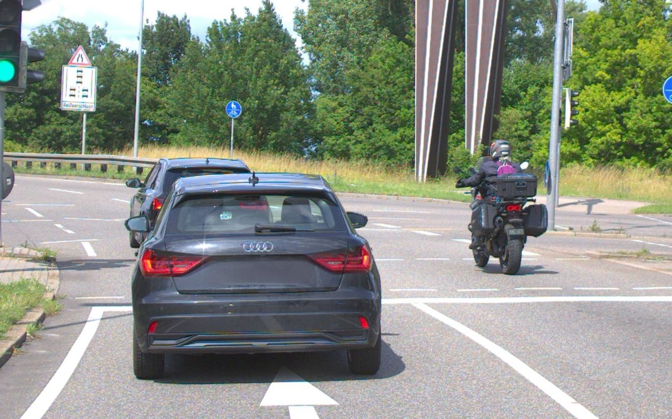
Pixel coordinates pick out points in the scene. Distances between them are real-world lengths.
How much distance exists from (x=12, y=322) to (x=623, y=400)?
5.86 metres

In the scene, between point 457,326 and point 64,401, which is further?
point 457,326

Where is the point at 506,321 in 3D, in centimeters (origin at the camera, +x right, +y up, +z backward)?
(157, -102, -1579)

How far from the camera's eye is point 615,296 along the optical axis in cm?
1851

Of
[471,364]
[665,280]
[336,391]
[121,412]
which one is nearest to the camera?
[121,412]

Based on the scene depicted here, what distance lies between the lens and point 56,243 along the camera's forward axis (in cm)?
2731

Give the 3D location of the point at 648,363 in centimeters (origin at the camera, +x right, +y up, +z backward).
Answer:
(232, -114, -1279)

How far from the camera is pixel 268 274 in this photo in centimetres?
1128

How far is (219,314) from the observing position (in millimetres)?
11085

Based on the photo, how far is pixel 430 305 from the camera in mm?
17332

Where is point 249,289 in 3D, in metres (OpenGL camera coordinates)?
(-0.56, -0.51, -11.14)

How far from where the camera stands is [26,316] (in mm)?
15076

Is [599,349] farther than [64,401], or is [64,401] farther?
[599,349]

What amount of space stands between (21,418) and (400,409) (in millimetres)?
2293

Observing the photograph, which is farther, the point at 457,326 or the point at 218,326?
the point at 457,326

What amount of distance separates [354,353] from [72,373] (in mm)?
2306

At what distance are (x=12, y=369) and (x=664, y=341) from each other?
539 cm

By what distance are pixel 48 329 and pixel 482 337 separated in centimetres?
368

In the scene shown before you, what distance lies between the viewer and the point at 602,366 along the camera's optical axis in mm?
12559

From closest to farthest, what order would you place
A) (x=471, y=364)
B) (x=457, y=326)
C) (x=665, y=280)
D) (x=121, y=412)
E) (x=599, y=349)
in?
(x=121, y=412) → (x=471, y=364) → (x=599, y=349) → (x=457, y=326) → (x=665, y=280)

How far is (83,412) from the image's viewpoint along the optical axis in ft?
33.9

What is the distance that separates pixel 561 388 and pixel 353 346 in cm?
141

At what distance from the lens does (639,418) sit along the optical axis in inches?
400
